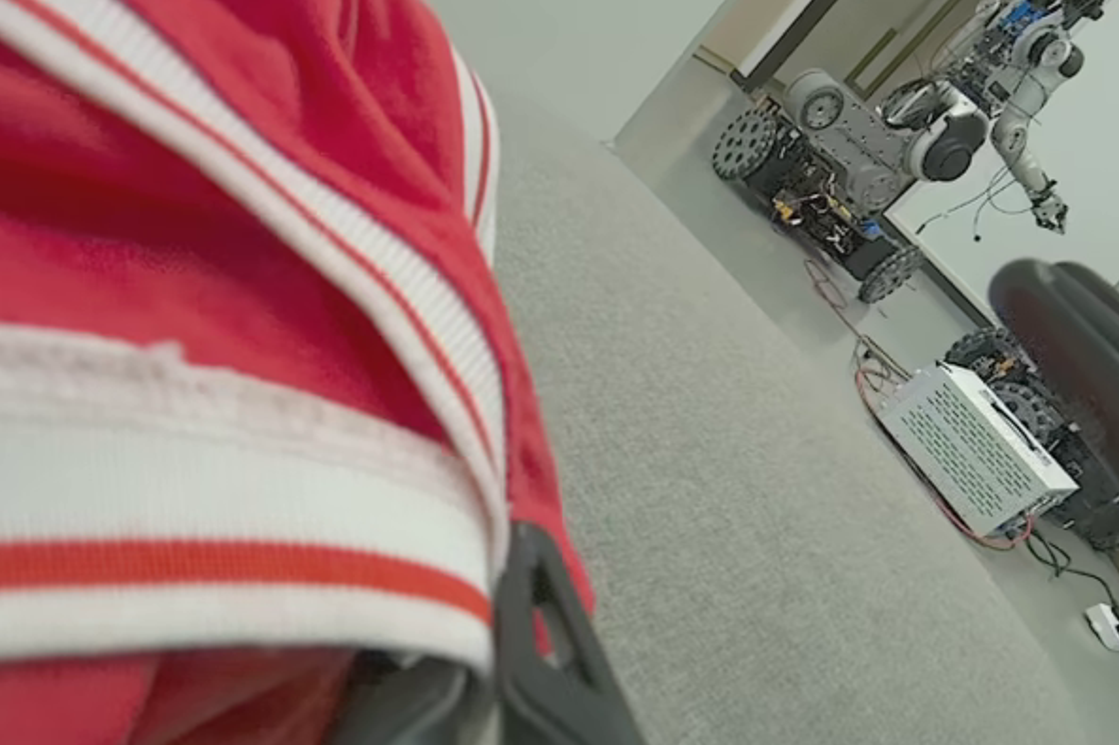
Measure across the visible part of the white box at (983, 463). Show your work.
Physical size ≈ 34.1 cm
Edge pixels: (909, 380), (1029, 513)
Size in pixels = sqrt((1029 - 909)^2 + (513 - 380)^2) = 179 px
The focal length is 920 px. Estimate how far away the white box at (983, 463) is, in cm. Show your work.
Depth = focal length * physical size / size in pixels = 920 * 34.1 / 179 = 175.3 cm
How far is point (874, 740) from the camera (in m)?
0.27
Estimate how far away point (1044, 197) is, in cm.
260.3
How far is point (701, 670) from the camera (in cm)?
22.5
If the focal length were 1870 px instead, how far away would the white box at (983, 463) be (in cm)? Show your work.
Depth = focal length * physical size / size in pixels = 1870 * 34.1 / 179 = 356.2 cm
